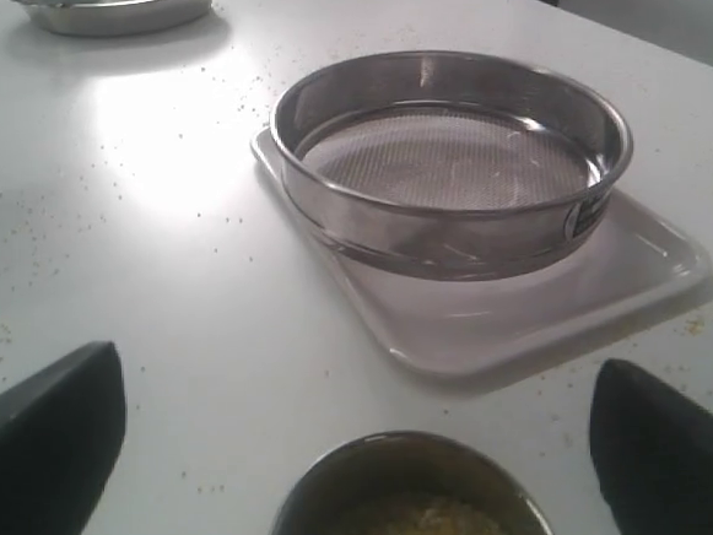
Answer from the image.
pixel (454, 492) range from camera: 17.1 cm
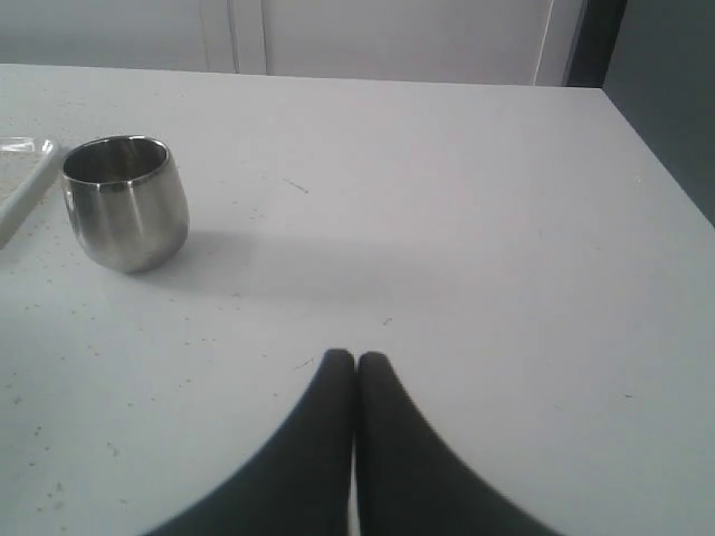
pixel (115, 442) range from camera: 30.5 cm
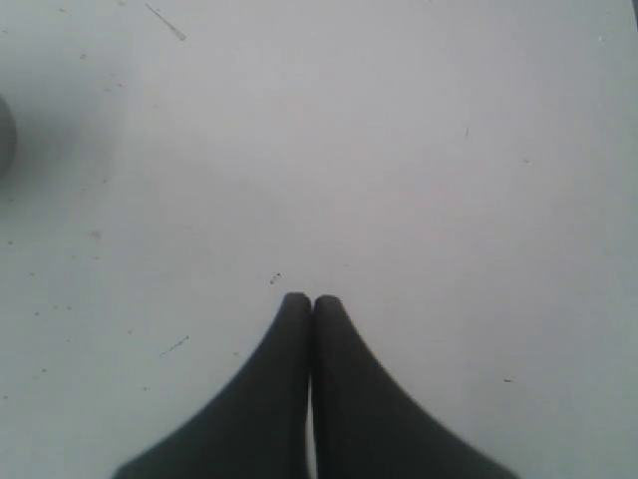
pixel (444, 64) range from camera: 37.4 cm
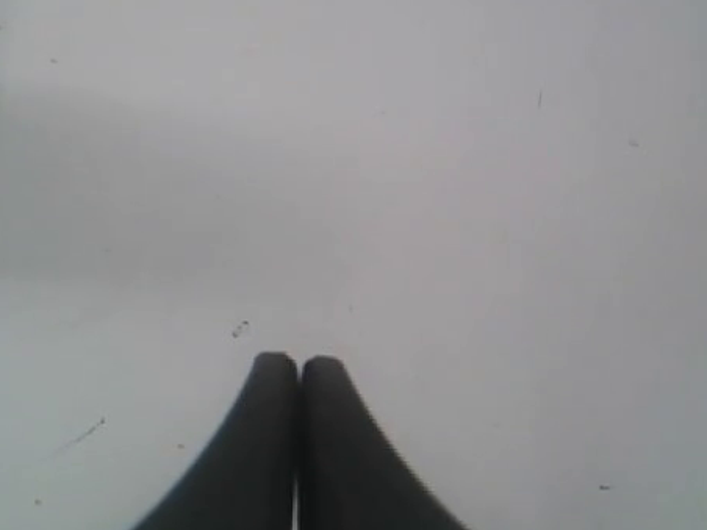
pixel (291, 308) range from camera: 30.6 cm
